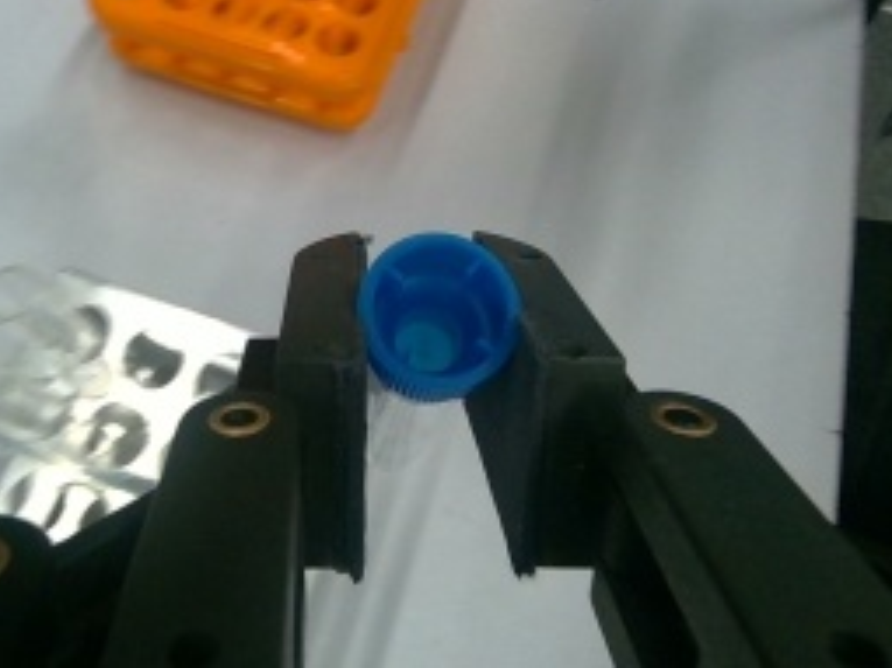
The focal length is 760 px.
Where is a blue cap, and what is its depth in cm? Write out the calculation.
Position in the image: (435, 299)
Edges: (439, 236), (439, 400)
Apparent span = 400 − 236 = 164 px
Actual span ≈ 2.0 cm
Distance = focal length × actual span ÷ apparent span = 760 × 2.0 ÷ 164 = 9.3 cm
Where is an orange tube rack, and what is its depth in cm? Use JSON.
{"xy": [271, 26], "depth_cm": 30.9}
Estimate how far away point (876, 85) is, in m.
1.151
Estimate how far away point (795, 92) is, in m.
0.352
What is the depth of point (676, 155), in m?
0.337
